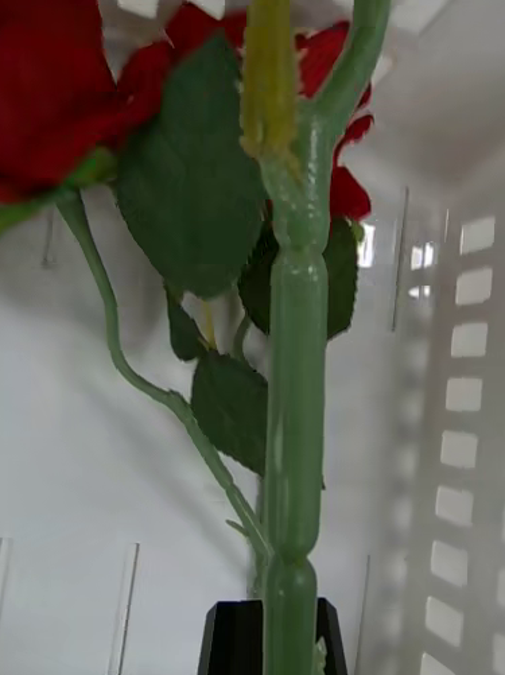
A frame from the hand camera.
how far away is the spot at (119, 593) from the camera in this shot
It's about 20.6 centimeters away.
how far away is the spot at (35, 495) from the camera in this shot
It's about 20.0 centimeters away.
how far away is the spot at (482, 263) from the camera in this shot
It's about 24.0 centimeters away.
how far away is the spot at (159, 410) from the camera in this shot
It's about 21.6 centimeters away.
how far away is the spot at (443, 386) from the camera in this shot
It's about 24.7 centimeters away.
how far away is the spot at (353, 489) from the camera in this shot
It's about 24.1 centimeters away.
